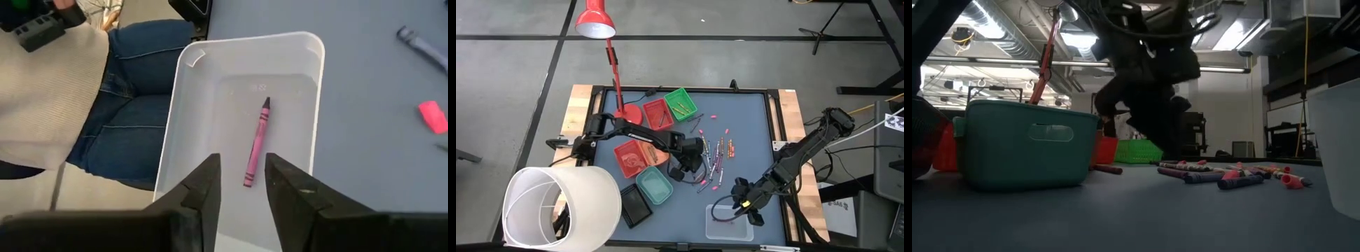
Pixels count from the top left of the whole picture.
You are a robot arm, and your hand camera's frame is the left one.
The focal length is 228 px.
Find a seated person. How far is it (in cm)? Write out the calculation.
Pixel: (105, 120)
Edges: (73, 164), (97, 29)
Span in pixels = sqrt((97 - 73)^2 + (164 - 29)^2) = 137 px
Physical span ≈ 29.2 cm
Depth = focal length * physical span / span in pixels = 228 * 29.2 / 137 = 48.6 cm
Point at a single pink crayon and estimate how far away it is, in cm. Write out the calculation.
Pixel: (255, 143)
Edges: (247, 186), (269, 98)
Span in pixels = sqrt((269 - 247)^2 + (186 - 98)^2) = 91 px
Physical span ≈ 8.9 cm
Depth = focal length * physical span / span in pixels = 228 * 8.9 / 91 = 22.3 cm
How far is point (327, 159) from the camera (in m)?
0.200
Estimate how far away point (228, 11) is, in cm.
27.8
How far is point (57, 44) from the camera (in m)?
0.407
